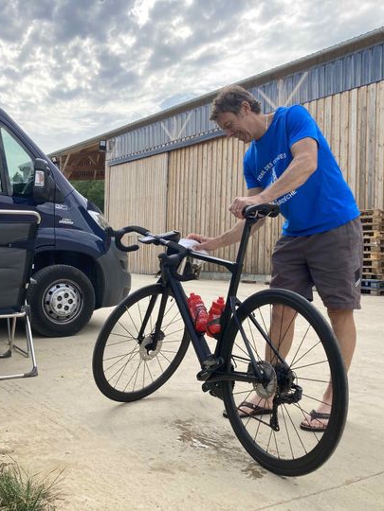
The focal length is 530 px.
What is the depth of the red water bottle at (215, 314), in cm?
266.6
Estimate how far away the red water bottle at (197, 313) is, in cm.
275.4
